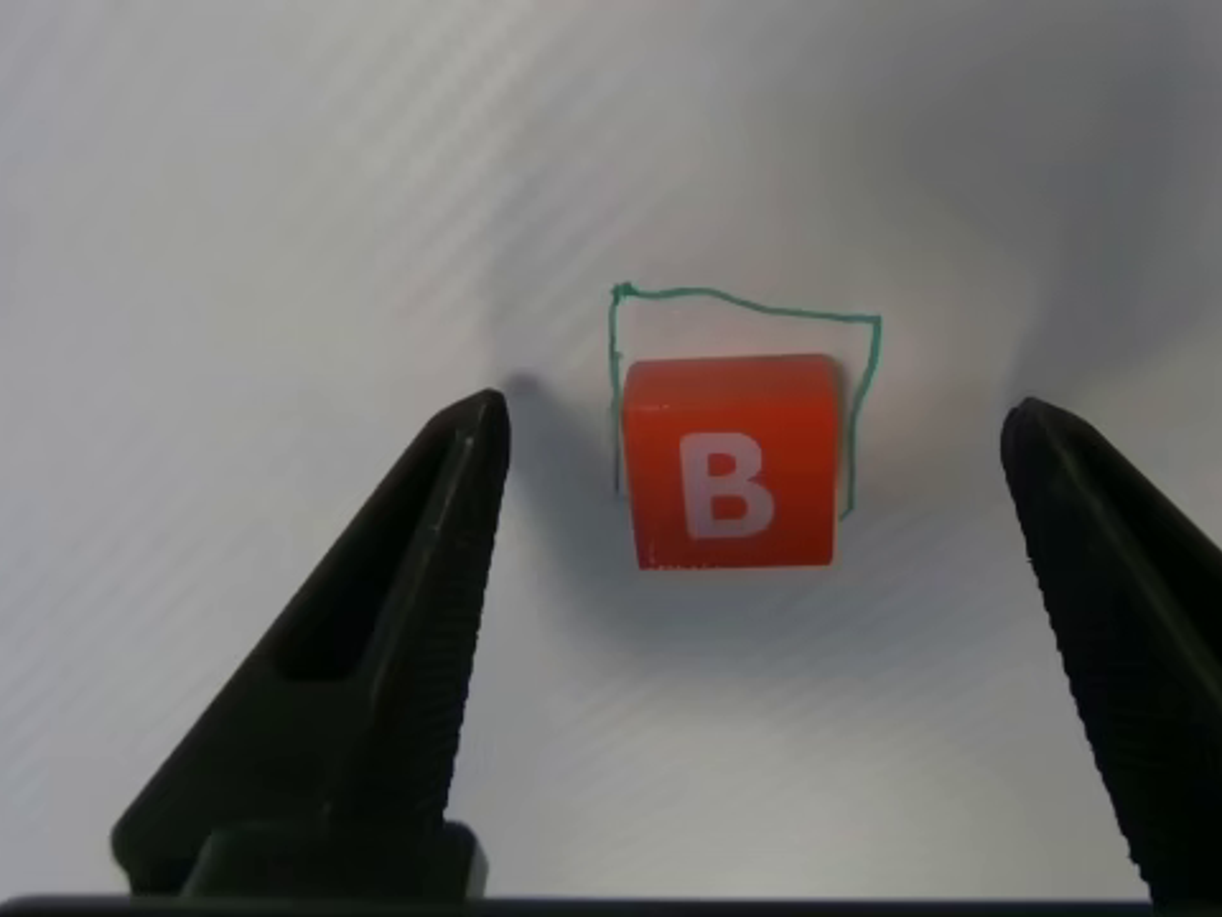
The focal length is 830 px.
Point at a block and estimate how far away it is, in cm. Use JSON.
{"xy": [731, 421], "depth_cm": 11.4}
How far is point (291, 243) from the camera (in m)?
0.118
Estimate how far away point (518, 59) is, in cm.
10.5
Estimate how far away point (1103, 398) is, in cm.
12.4
